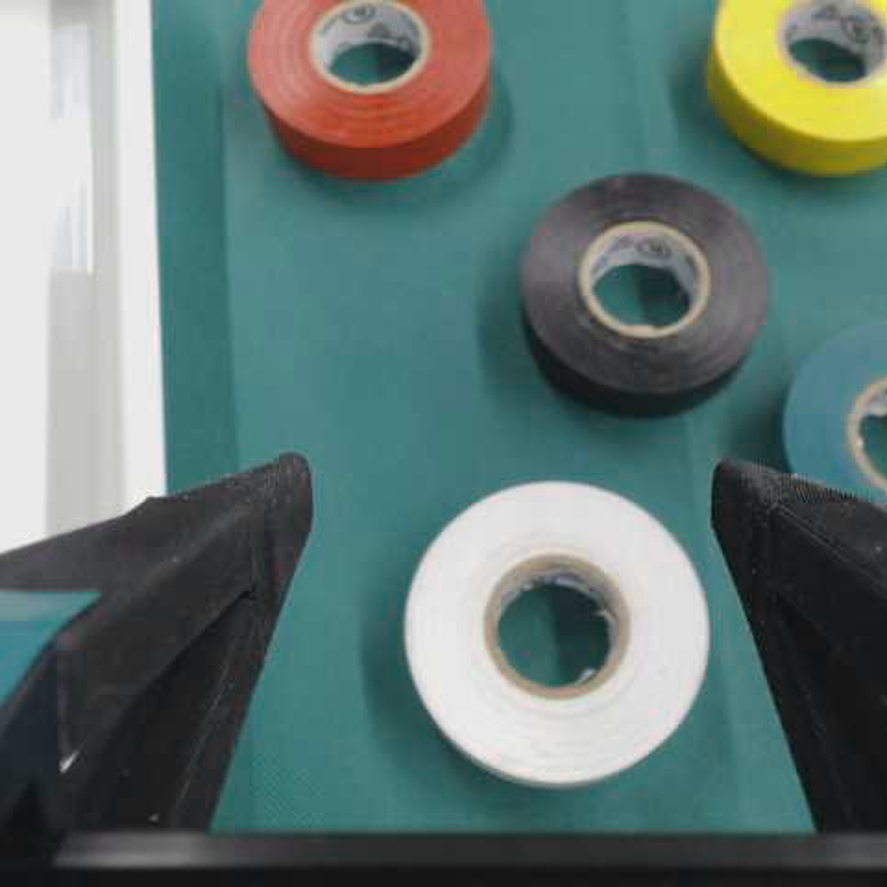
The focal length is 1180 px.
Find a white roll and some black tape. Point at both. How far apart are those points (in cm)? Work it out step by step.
White roll: at (581, 536), depth ≈ 30.5 cm
Black tape: at (618, 370), depth ≈ 32.2 cm
Offset in the image plane ≈ 4.5 cm
Depth offset = 32.2 − 30.5 = 1.7 cm
Total distance = √(offset in the image plane² + depth offset²) = √(4.5² + 1.7²) = 4.8 cm
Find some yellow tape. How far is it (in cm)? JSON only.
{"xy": [819, 128], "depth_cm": 35.0}
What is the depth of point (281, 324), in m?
0.35
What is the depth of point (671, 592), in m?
0.30
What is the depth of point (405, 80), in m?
0.36
